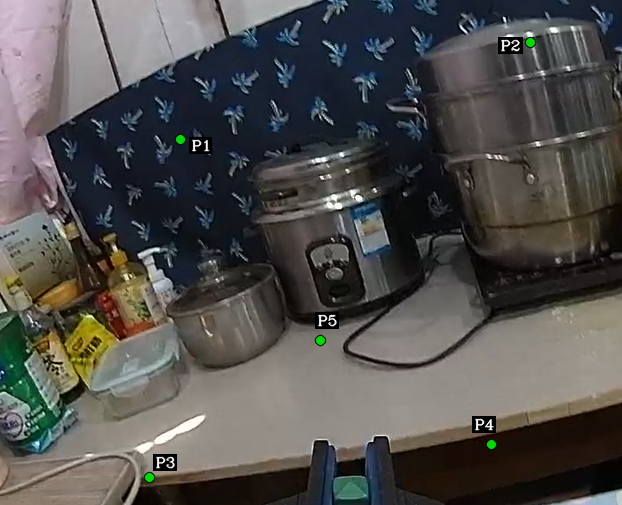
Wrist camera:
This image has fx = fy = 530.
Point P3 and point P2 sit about 69.0cm from each other.
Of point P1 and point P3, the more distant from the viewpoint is point P1.
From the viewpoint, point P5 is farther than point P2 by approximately 22.7cm.
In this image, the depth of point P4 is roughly 57.9cm.
